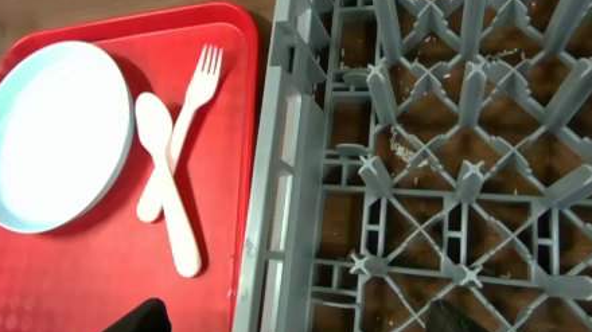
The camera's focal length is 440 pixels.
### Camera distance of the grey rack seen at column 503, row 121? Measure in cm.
30.1 centimeters.

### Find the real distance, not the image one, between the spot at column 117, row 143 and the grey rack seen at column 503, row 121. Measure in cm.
31.7 centimeters.

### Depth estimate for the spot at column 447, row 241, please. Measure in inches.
11.1 inches.

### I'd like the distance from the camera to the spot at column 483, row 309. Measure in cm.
27.6 centimeters.

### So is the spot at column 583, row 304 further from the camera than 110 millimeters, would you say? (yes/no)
Yes.

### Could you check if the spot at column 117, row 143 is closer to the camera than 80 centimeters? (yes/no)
Yes.

